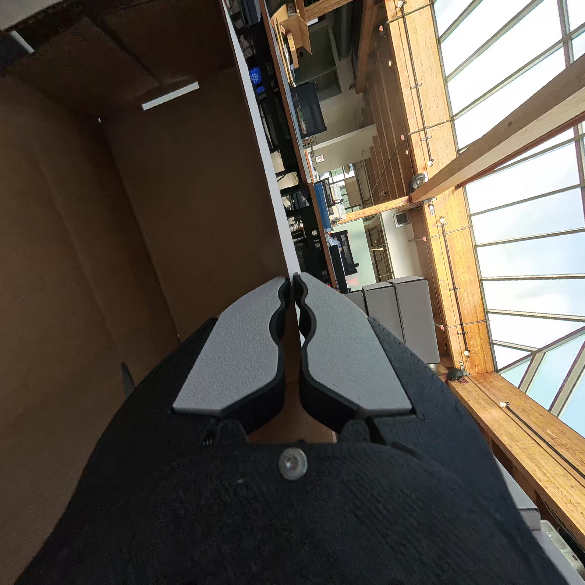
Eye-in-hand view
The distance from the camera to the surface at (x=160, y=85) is 0.15 m.
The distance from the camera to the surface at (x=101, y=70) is 0.13 m.
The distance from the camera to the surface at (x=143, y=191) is 0.17 m.
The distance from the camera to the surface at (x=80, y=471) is 0.11 m.
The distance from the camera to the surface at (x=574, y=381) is 4.51 m.
